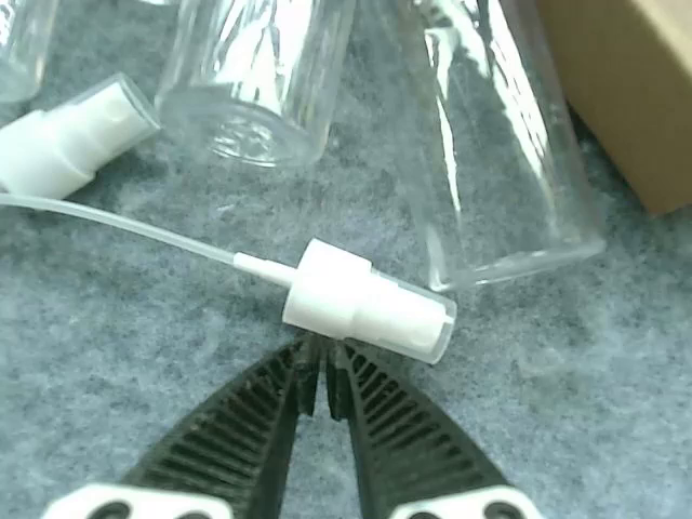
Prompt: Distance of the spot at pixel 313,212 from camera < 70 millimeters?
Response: no

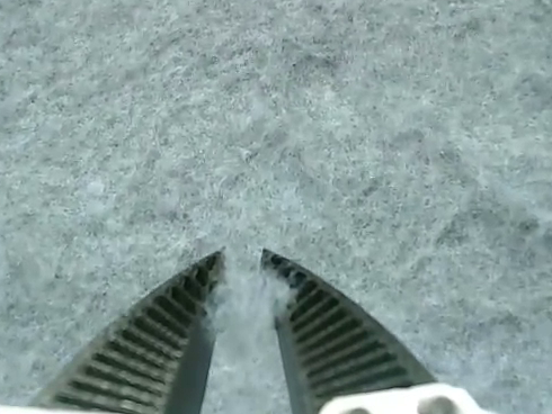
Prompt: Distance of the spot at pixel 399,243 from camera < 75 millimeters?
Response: no

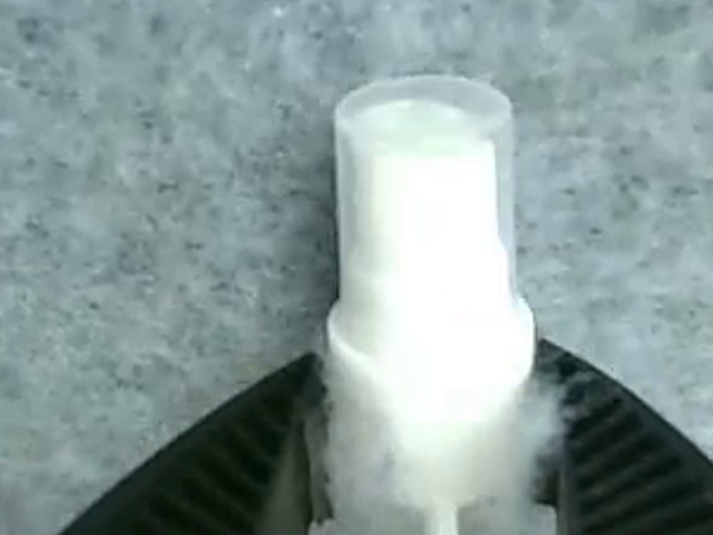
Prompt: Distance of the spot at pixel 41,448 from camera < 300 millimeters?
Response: yes

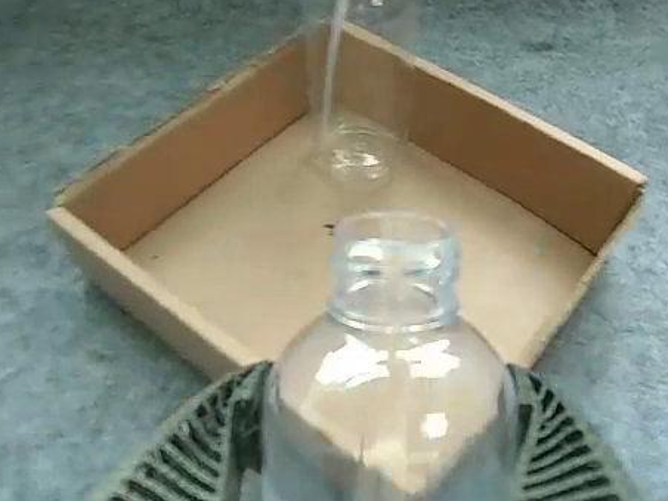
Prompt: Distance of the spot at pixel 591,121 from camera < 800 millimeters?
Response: yes

